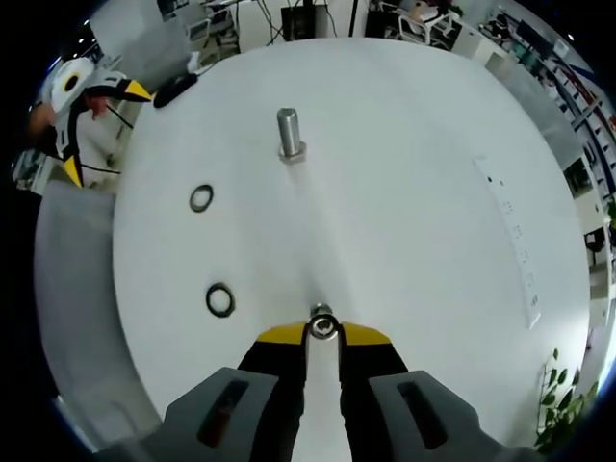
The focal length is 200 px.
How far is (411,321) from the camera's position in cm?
17.5

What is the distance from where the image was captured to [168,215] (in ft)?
0.671

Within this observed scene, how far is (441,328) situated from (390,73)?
0.425 m

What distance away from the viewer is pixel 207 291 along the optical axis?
0.598ft

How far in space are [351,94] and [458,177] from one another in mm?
198

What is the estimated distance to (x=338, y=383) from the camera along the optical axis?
0.525ft

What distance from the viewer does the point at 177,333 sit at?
169mm

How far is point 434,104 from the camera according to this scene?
0.854ft

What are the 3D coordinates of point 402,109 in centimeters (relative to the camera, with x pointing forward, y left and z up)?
(25.0, -13.4, 19.4)

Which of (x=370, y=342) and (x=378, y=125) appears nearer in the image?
(x=370, y=342)

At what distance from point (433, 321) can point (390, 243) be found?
98 mm

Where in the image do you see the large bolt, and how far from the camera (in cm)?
[290,132], 17.7 cm

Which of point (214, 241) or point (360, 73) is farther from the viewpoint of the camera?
point (360, 73)

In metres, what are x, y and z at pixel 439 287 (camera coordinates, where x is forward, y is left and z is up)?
(0.184, -0.132, -0.055)

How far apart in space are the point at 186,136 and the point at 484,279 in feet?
1.499

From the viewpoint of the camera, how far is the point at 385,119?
0.242 m

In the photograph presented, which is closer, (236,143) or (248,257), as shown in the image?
(248,257)

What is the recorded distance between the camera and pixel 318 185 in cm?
21.2
